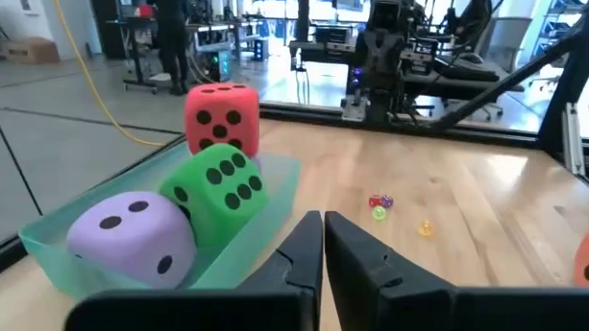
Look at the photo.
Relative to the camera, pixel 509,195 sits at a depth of 19.4 inches.
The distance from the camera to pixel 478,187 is 20.1 inches.
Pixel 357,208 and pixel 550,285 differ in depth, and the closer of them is pixel 550,285.
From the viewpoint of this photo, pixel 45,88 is 155.3 inches away.
